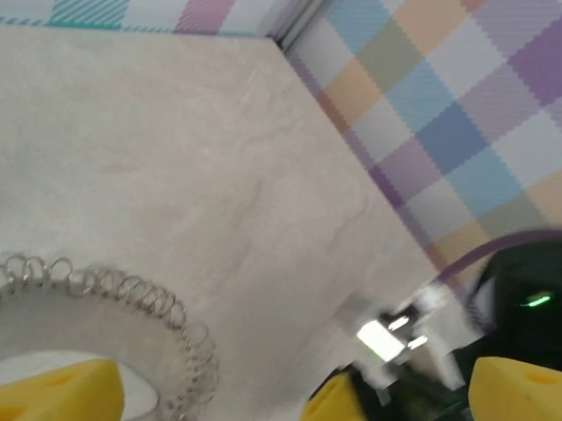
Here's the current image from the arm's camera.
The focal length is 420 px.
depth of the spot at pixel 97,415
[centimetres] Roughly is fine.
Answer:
About 8 centimetres from the camera.
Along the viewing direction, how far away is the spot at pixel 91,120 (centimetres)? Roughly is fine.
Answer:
42 centimetres or so.
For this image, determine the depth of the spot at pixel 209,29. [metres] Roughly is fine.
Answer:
Estimated at 0.65 metres.
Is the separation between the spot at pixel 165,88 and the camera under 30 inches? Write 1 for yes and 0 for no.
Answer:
1
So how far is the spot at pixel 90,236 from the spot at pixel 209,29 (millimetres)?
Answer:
About 422 millimetres, straight-line.
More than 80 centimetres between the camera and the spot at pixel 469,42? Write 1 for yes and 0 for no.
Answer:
0
